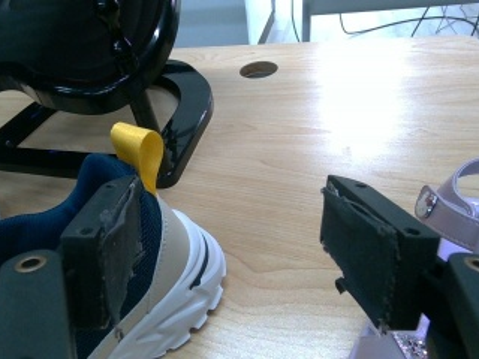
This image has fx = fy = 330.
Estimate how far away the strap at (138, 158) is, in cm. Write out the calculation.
Physical size ~ 2.1 cm
Edge pixels: (117, 154), (160, 162)
Size in pixels = sqrt((160 - 117)**2 + (162 - 154)**2) = 44 px
Distance from the camera = focal length * physical size / size in pixels = 330 * 2.1 / 44 = 15.8 cm
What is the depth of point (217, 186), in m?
0.280
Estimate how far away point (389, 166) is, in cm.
26.0
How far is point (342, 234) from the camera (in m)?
0.090
